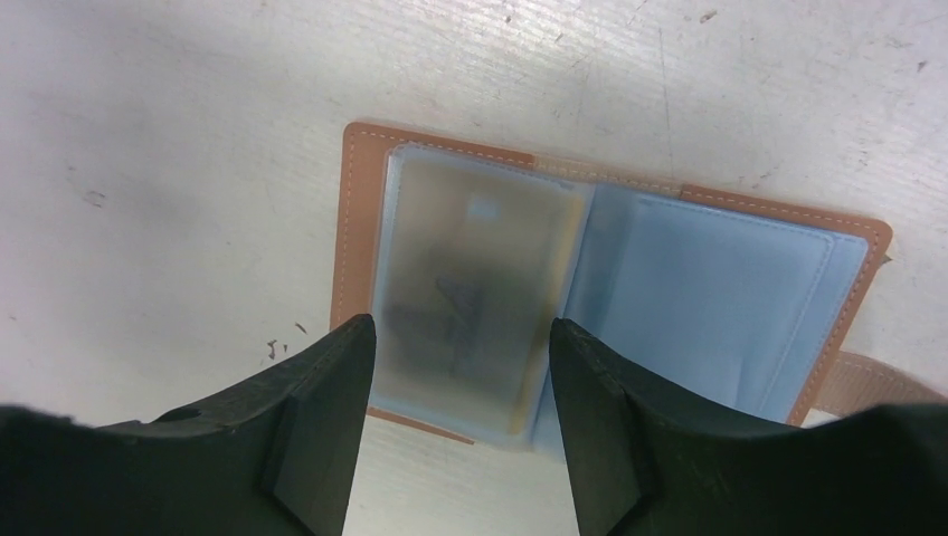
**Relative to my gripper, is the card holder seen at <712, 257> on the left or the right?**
Right

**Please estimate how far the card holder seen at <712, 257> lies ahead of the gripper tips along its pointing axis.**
0.7 cm

